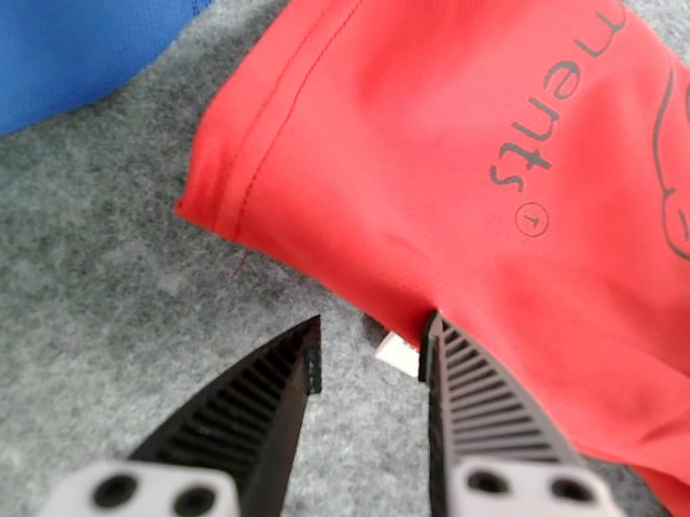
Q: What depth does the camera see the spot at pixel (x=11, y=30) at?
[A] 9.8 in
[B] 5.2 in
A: B
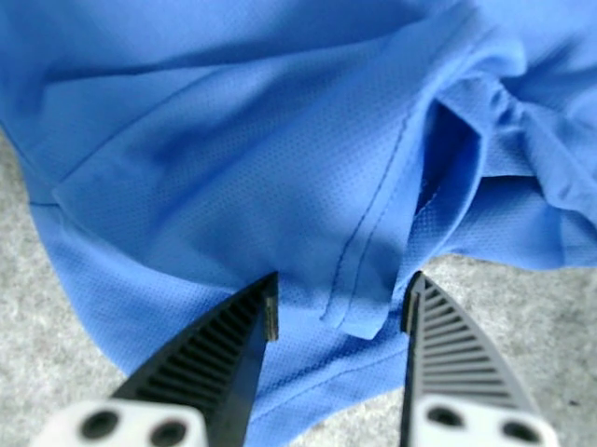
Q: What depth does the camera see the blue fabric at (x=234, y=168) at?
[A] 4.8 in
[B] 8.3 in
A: A
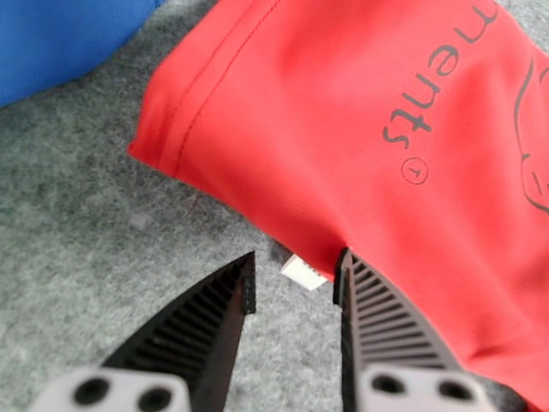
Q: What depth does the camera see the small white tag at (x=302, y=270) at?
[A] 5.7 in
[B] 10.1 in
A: A
